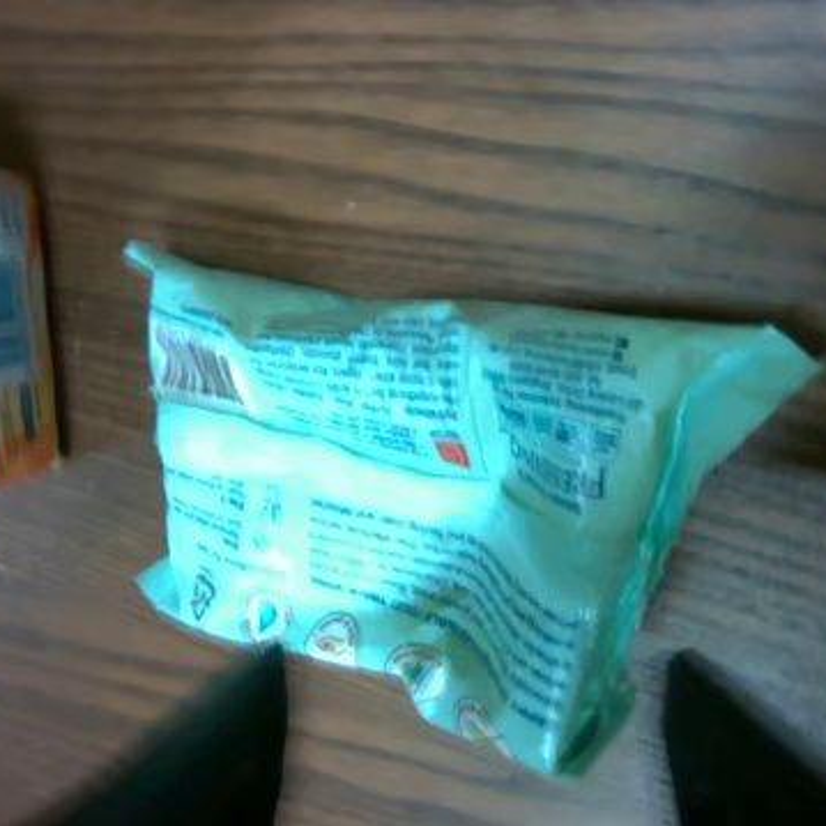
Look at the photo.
In the wrist-mounted camera's picture, how far above or below the tool's aim does the black-and-white barcode at (199, 369) appear (mm)? Just the number. Use signs: + is up.

21

Is the pointing axis of your fingers within 40mm of the packet at (438, 459)? (Y/N)

Y.

How much does the wrist need to advance for the fingertips to be even with the black-and-white barcode at (199, 369) (mm)? Just the number.

57

Does the end effector have to travel left to line up with the black-and-white barcode at (199, 369)? (Y/N)

Y.

Still short of the packet at (438, 459) after the jaws advance 13mm straight ahead? (Y/N)

Y.

